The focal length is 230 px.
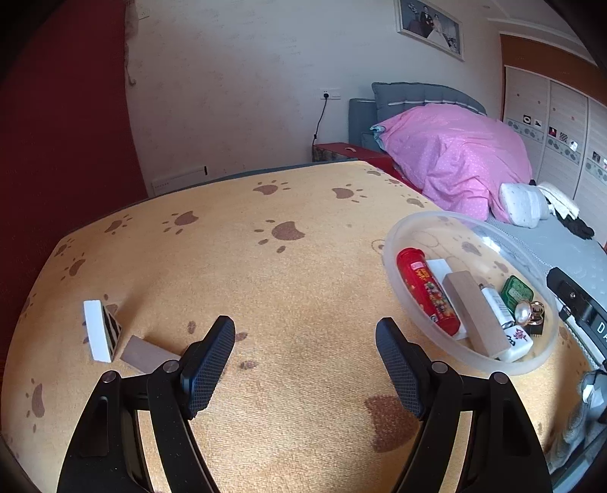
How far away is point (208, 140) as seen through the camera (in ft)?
4.258

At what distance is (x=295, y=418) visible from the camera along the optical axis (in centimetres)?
12.8

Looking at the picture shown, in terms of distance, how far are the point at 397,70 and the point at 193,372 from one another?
2248mm

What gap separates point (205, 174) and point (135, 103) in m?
0.738

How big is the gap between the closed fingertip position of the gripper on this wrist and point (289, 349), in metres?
0.054

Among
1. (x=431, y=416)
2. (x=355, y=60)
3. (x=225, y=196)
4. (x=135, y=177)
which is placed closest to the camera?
(x=431, y=416)

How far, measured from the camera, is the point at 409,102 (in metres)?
1.361

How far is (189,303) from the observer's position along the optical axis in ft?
0.665

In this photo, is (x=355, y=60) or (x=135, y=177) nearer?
(x=135, y=177)

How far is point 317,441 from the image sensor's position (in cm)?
11.5

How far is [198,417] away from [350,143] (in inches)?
73.90

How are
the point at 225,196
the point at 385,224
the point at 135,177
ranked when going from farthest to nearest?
the point at 135,177
the point at 225,196
the point at 385,224

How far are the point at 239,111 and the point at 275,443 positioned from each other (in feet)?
5.308

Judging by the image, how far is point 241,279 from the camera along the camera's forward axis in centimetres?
22.7

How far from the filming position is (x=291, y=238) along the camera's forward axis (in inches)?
10.86

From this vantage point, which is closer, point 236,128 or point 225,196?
point 225,196

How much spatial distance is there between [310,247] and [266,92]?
147.3 cm

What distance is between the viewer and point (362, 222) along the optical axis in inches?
11.93

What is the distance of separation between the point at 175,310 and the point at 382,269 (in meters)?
0.212

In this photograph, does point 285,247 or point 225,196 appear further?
point 225,196

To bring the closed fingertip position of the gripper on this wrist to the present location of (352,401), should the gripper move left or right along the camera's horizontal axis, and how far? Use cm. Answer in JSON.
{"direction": "right", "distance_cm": 3.3}

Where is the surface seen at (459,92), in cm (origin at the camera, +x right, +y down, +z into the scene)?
(154.4, -163.6, 148.1)

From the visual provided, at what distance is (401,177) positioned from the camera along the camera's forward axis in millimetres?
1321

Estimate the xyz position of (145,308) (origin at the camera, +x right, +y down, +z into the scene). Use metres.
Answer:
(-0.161, 0.051, 0.194)

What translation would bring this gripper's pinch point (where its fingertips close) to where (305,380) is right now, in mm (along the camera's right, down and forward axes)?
(2, 53, 20)

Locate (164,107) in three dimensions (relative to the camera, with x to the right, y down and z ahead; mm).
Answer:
(-869, -937, 1042)

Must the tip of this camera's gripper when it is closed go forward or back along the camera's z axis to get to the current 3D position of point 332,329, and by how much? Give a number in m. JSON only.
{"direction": "forward", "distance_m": 0.053}
